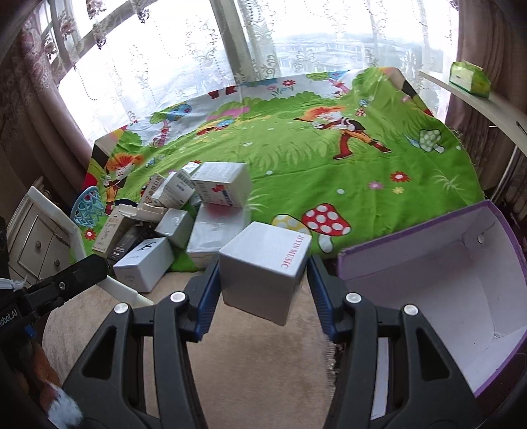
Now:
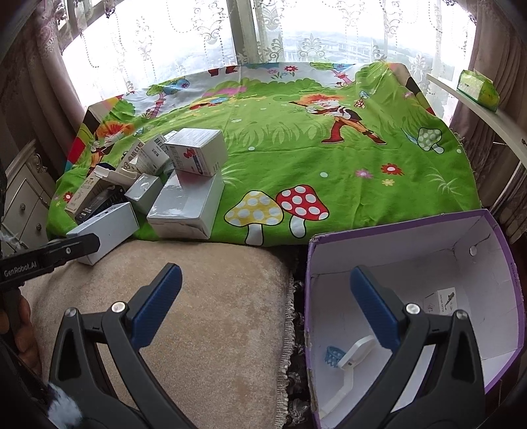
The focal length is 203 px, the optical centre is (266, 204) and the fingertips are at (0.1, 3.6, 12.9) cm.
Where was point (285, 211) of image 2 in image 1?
[312, 231]
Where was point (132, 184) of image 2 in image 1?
[161, 219]
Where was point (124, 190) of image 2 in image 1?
[153, 226]
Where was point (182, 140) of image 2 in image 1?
[209, 175]
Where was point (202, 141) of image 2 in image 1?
[229, 176]
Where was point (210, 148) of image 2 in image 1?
[239, 183]
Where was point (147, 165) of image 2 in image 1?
[172, 199]
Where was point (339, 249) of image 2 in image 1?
[364, 257]
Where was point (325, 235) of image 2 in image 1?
[351, 248]
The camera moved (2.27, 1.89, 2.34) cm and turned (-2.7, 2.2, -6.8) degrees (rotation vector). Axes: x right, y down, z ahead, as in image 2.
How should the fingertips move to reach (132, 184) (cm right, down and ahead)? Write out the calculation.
Match in image 1: (161, 219)
Lens distortion: too large to triangulate
Depth by eye ≈ 24.6 cm
Right of the camera ≈ -19.4 cm
Down from the camera ≈ -3.0 cm
From the fingertips = (right, down, depth) - fingertips = (-19.4, -3.0, 24.6) - (0.1, 3.6, 12.9) = (-19.5, -6.6, 11.7) cm
If I closed now, would that point be between the fingertips? no
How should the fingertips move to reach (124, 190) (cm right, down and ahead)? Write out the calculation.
Match in image 1: (153, 226)
Lens distortion: too large to triangulate
Depth by eye ≈ 24.0 cm
Right of the camera ≈ -20.6 cm
Down from the camera ≈ -2.1 cm
From the fingertips = (right, down, depth) - fingertips = (-20.6, -2.1, 24.0) - (0.1, 3.6, 12.9) = (-20.7, -5.7, 11.1) cm
If I closed now, would that point be between the fingertips? no
